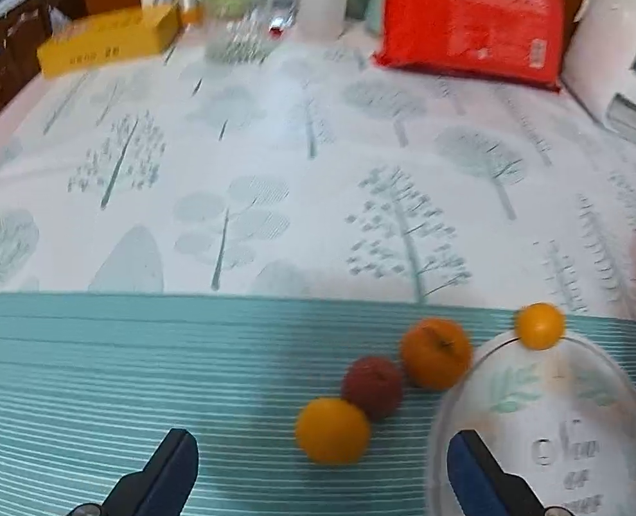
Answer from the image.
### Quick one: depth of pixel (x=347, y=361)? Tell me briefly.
I'd estimate 0.212 m.

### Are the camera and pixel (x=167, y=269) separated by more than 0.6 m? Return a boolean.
False

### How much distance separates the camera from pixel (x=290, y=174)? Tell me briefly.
That's 0.297 m.

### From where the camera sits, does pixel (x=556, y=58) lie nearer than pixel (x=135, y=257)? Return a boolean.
False

